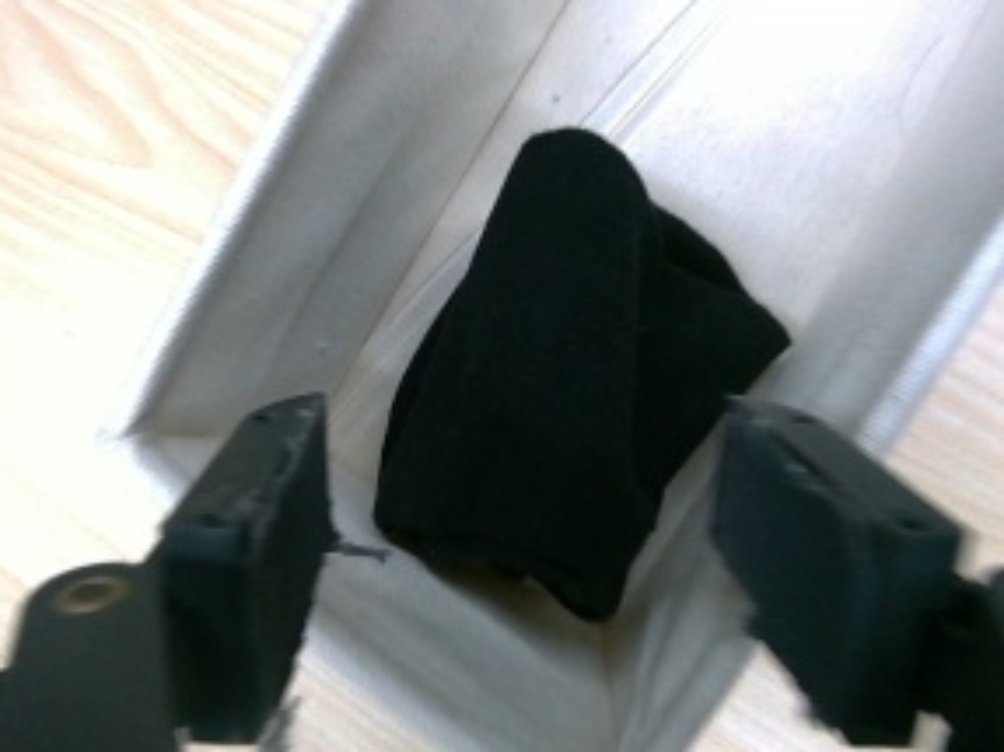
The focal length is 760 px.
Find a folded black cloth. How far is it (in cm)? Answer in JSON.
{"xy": [575, 407], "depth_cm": 14.1}
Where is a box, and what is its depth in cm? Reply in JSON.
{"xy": [243, 285], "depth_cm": 13.0}
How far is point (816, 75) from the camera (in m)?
0.198
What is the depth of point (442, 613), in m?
0.134
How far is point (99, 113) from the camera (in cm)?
23.7
